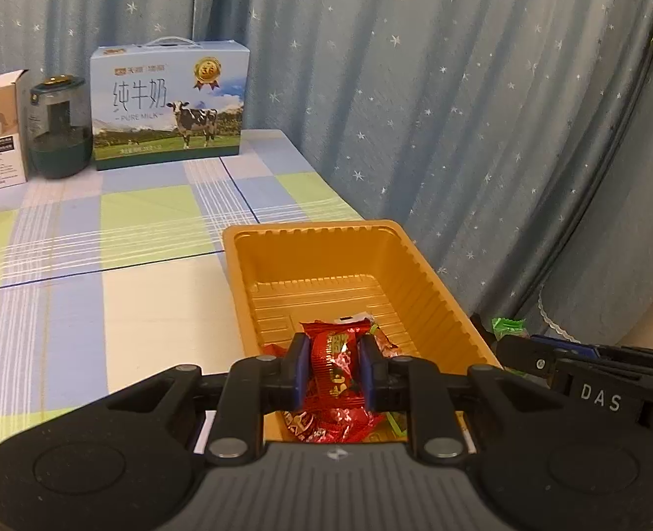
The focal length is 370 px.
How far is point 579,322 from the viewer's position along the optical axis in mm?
1002

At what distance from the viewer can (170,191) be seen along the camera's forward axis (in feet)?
1.75

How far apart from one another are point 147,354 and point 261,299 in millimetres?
142

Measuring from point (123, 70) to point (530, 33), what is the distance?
97.7 cm

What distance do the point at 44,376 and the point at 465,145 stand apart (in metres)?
1.12

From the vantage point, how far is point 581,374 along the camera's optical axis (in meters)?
0.12

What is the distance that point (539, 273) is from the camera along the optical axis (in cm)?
126.3

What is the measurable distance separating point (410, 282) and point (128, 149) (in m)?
0.51

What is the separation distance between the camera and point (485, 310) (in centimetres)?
150.2

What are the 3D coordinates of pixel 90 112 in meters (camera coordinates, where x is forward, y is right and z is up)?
(0.495, -0.405, 0.254)

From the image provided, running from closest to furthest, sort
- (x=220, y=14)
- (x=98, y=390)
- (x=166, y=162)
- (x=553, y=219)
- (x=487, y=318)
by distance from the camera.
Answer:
(x=98, y=390) < (x=166, y=162) < (x=220, y=14) < (x=553, y=219) < (x=487, y=318)

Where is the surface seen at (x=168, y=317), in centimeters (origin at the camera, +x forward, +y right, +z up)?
(36.4, -16.7, -5.5)

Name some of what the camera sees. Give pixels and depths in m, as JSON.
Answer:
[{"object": "orange tray", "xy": [296, 246], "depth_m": 0.420}, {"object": "red snack packet", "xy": [333, 366], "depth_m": 0.134}, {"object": "checked worktop", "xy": [98, 285], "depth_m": 0.368}]

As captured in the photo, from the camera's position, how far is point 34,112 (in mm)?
420

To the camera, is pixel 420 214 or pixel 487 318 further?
pixel 487 318

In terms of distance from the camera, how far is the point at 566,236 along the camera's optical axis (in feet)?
3.77

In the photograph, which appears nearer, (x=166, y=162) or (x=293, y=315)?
(x=293, y=315)

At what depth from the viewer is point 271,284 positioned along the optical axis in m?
0.43
